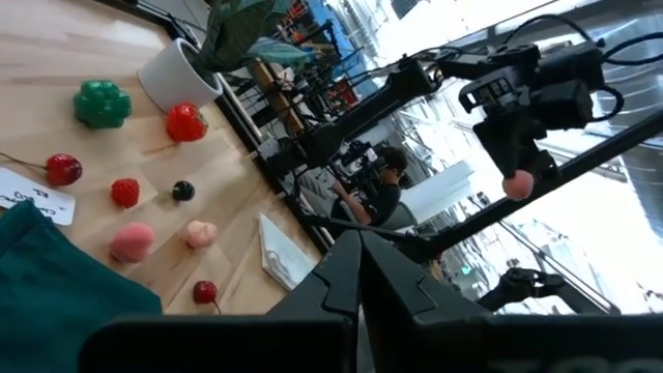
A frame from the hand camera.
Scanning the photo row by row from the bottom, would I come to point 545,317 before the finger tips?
yes
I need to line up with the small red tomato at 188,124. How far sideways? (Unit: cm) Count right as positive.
-21.0
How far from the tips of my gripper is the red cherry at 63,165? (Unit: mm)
266
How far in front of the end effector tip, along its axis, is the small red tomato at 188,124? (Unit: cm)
36.2
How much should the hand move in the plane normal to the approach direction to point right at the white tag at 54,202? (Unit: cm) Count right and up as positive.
-22.0, -3.8
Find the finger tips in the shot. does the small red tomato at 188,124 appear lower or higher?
higher
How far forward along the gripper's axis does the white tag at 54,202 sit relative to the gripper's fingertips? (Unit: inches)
5.2
